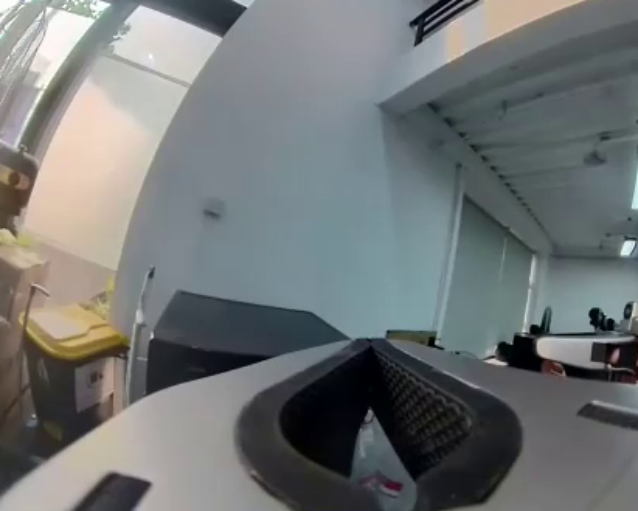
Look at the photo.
**How far does pixel x=370, y=75 lie from the point of view of this shot?**
1.50 m.

**Estimate how far pixel x=427, y=162 lies from pixel x=332, y=128 in the physical scene.**
1.00 m.

**Now find how far pixel x=224, y=312 is from pixel x=481, y=260.**
3.10 m.

**Estimate, in the real 3D scene, the distance from pixel x=537, y=31 to pixel x=370, y=75.**
1.26 m.

**Tell me the distance between the camera and pixel x=384, y=271.**
1.70 m.

**i need the depth for pixel x=481, y=260**
2.67 m.

**Tell me the distance between the camera and pixel x=537, y=31.**
0.50 m.

